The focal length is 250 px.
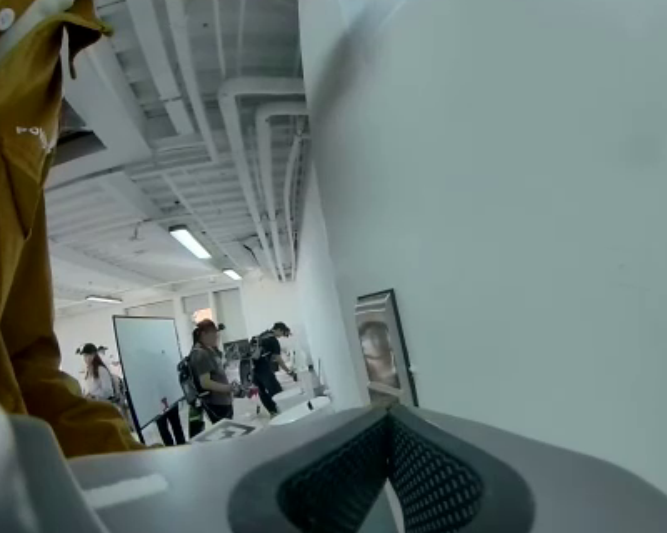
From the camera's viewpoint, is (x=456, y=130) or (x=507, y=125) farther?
(x=456, y=130)

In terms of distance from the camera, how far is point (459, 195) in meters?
0.158

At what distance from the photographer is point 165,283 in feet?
13.103

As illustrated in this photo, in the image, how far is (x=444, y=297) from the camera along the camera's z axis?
0.580ft

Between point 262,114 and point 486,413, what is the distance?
1549 millimetres

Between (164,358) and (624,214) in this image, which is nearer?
(624,214)

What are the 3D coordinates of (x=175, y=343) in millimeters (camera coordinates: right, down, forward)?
(-1745, 793, 2576)

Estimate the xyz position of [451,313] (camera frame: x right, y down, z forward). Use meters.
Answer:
(0.087, 0.035, 0.171)

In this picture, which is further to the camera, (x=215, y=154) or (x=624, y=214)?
(x=215, y=154)

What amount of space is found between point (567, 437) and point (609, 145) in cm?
16.8

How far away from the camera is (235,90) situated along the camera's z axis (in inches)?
42.55

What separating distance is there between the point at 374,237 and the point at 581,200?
0.185 metres

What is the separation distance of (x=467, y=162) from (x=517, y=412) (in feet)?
0.574

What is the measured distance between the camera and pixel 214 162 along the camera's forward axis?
1.619m

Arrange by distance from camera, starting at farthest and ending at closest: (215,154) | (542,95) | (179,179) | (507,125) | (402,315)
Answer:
1. (179,179)
2. (215,154)
3. (402,315)
4. (507,125)
5. (542,95)

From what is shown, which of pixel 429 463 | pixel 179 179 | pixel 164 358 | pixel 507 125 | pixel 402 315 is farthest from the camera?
pixel 164 358

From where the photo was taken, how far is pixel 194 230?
2835mm

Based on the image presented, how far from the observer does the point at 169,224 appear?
8.500ft

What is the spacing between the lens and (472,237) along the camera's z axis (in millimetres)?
151

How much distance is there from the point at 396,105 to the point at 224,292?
4.324 metres

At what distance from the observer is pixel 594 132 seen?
0.076 meters

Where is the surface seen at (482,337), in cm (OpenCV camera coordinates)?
(10.0, 4.8, 14.7)

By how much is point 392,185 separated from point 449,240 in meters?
0.082
